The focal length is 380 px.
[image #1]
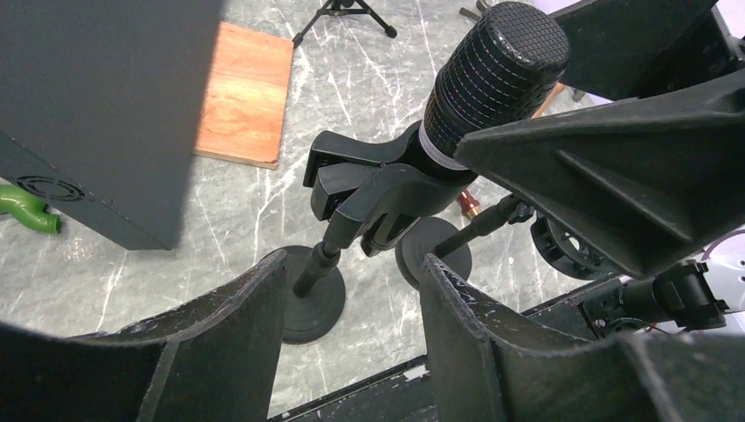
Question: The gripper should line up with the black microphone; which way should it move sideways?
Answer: right

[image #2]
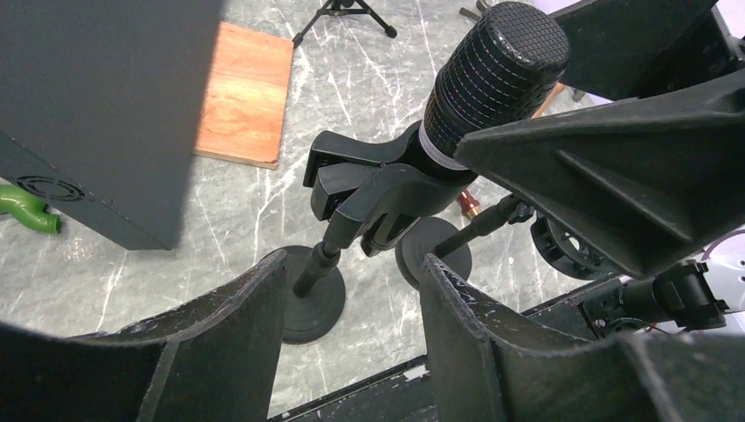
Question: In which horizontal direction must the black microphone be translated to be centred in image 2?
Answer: left

